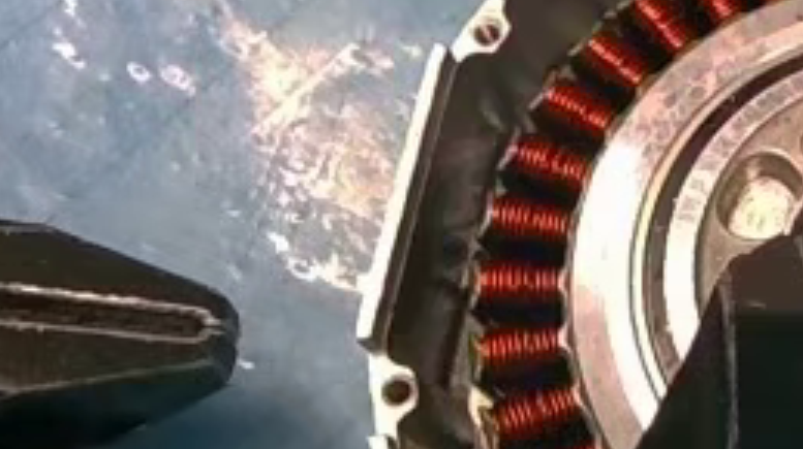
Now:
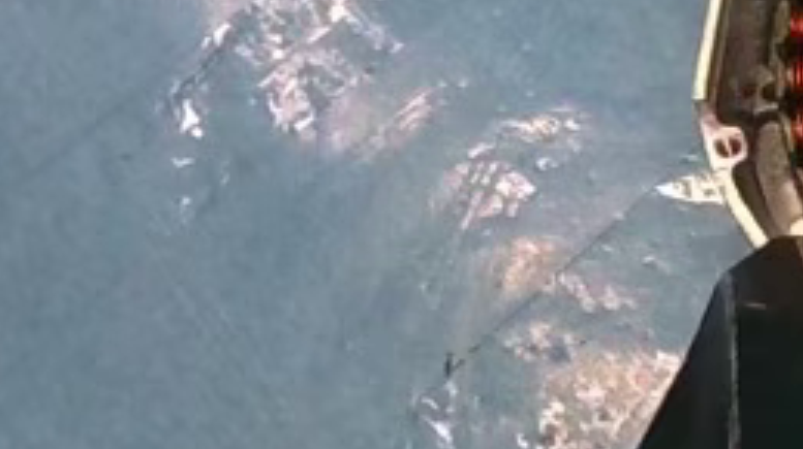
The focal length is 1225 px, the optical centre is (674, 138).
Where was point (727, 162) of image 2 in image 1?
[393, 414]
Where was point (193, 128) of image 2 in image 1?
out of view
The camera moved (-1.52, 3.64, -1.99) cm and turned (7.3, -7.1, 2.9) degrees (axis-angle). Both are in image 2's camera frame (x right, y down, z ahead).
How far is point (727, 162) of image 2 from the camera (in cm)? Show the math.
Same point in image 1: (393, 414)
Lens distortion: small
With the camera's turn undone = (393, 414) rotated by (-7.3, 7.1, -2.9) degrees = (560, 587)
Parallax in y = 587 − 162 = 425 px
Pixels from centre = 587 − 138 = 449 px
Depth = (focal length × move down − pixels from centre × move ahead) / parallax = (1225 × 3.64 − 449 × (-1.99)) / 425 = (4459 − (-893.51)) / 425 = 5352.51 / 425 = 12.6 cm
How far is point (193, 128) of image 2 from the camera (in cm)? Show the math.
Same point in image 1: out of view, so can't triangulate
Estimated depth ≈ 18.6 cm
